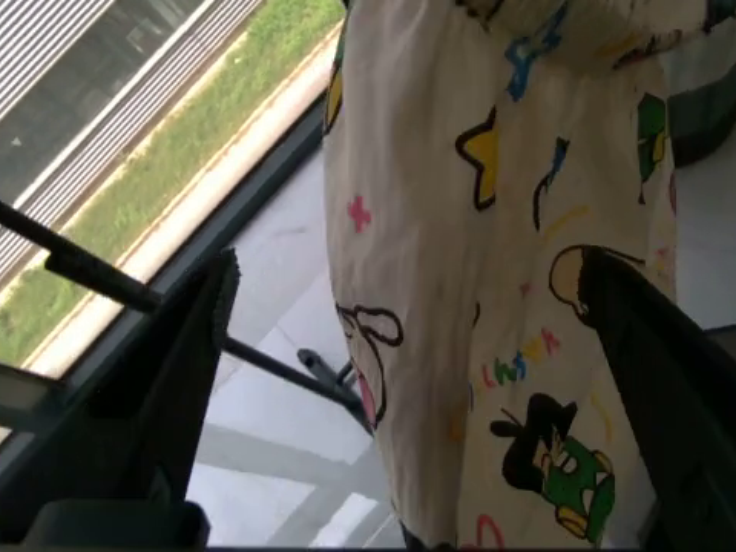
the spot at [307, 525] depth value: 89.6 cm.
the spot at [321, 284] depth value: 112.5 cm.
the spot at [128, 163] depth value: 393.5 cm.
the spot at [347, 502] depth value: 89.1 cm.
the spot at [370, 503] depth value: 87.8 cm.
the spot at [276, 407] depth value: 102.1 cm.
